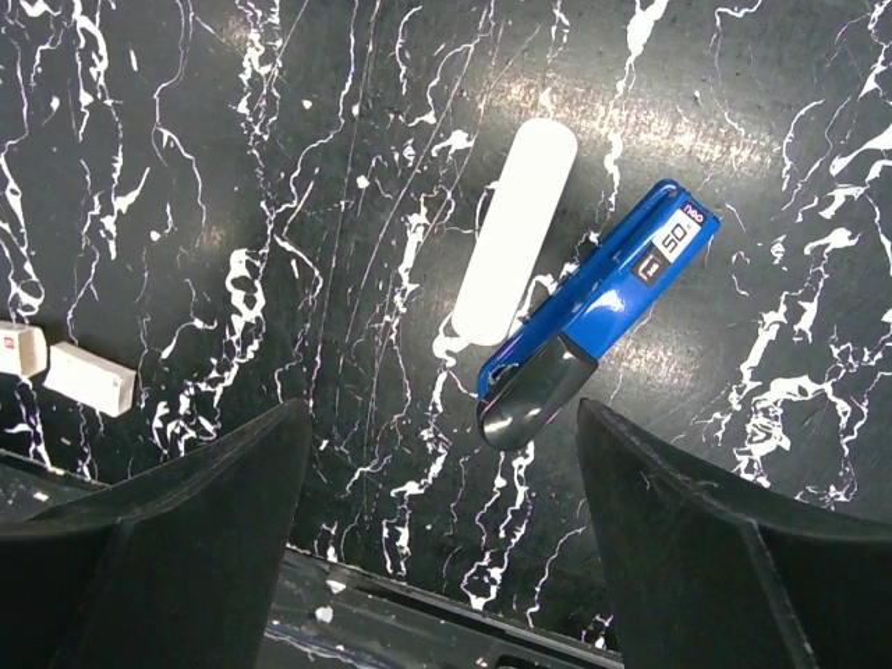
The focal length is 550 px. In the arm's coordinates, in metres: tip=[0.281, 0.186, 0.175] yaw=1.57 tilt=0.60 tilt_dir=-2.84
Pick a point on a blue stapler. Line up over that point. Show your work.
Blue stapler: at (540, 368)
Going straight down, the gripper lands at: (491, 316)
Error right in the image ≈ 0.024 m
Error up in the image ≈ -0.022 m
Image right, in the arm's axes = (cos(yaw), sin(yaw)) = (cos(1.57), sin(1.57)) = (0.001, 1.000)
Image up, in the arm's axes = (-sin(yaw), cos(yaw)) = (-1.000, 0.001)
Move = error right * image right + error up * image up = 0.024 * (0.001, 1.000) + (-0.022) * (-1.000, 0.001) = (0.022, 0.024) m
Goal = tip + move = (0.281, 0.186) + (0.022, 0.024) = (0.303, 0.210) m
Distance to move = sqrt(0.022^2 + 0.024^2) = 0.033 m
Lined up to begin with (within 0.02 m)? 0.033 >= 0.02, so no
